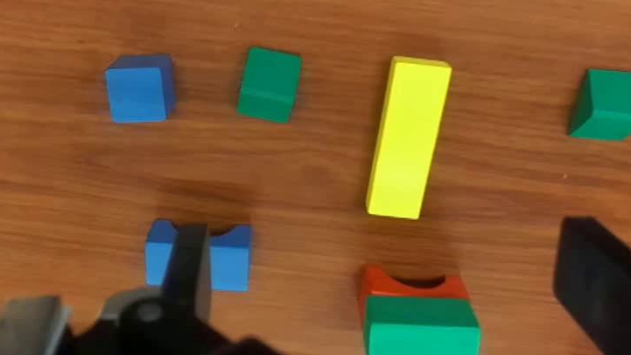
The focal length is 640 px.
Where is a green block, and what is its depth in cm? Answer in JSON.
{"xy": [610, 113], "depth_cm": 33.4}
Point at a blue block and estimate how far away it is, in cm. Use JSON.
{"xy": [139, 74], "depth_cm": 33.0}
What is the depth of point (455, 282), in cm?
39.7
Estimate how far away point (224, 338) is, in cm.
10.1
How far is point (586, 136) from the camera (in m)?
0.357
